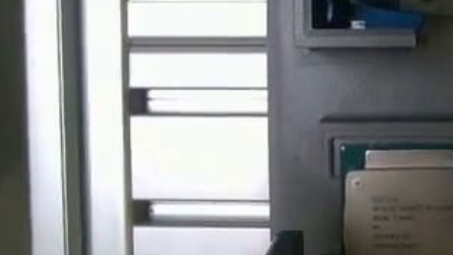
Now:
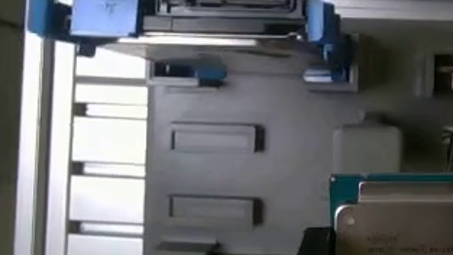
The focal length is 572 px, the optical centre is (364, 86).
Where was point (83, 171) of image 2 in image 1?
[148, 216]
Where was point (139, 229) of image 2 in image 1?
out of view
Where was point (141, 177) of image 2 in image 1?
[259, 223]
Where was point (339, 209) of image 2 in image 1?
moved
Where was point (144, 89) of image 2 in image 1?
[254, 57]
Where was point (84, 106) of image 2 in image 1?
[142, 95]
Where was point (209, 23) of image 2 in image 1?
out of view
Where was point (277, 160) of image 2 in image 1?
out of view
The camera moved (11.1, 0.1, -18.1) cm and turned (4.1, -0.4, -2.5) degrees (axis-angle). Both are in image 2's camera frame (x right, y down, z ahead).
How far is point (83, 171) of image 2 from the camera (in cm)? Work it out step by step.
Match in image 1: (148, 216)
Lens distortion: small
Without the rotation = (148, 216) rotated by (-4.1, 0.4, 2.5) degrees = (142, 250)
Disparity in y = 250 - 171 = 79 px
Pixels from centre = 250 - 86 = 164 px
Depth = (focal length * move down - pixels from centre * move ahead) / disparity = (572 * 0.1 - 164 * (-18.1)) / 79 = (57.2 - (-2968.4)) / 79 = 3025.6 / 79 = 38.3 cm
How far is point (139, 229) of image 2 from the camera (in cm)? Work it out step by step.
Match in image 1: out of view, so can't triangulate
Depth: about 37.9 cm
